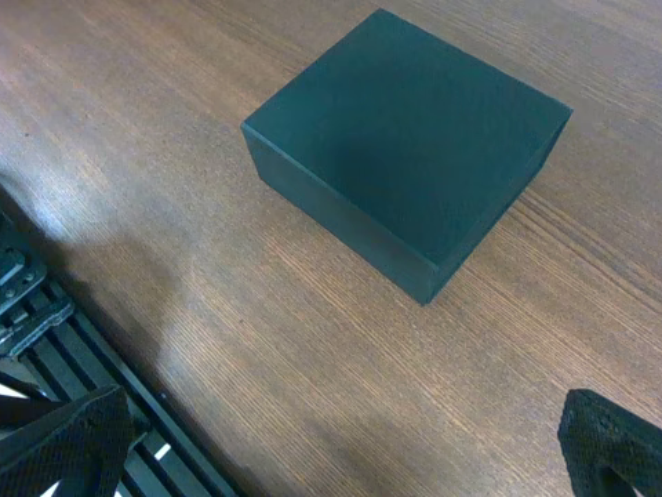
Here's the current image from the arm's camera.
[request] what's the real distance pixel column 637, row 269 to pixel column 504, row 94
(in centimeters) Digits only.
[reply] 19.0
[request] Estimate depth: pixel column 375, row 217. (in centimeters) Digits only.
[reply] 32.7
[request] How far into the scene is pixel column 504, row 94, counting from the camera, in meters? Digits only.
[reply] 0.363
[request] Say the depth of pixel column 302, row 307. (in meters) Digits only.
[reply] 0.393
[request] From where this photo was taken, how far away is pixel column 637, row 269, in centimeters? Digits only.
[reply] 37.5
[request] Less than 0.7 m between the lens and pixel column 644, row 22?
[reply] Yep.
